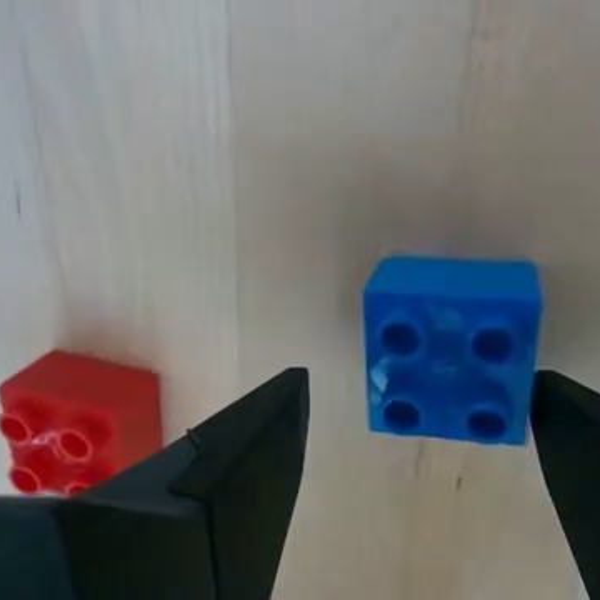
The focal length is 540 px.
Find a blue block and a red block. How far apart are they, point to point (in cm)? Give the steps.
Blue block: pixel (452, 307), depth ≈ 9.5 cm
Red block: pixel (82, 402), depth ≈ 12.9 cm
Difference across the image ≈ 8.7 cm
Depth difference = 12.9 − 9.5 = 3.4 cm
Straight-line distance = √(difference across the image² + depth difference²) = √(8.7² + 3.4²) = 9.3 cm
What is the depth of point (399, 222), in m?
0.113
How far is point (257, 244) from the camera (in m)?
0.122
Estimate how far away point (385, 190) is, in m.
0.111
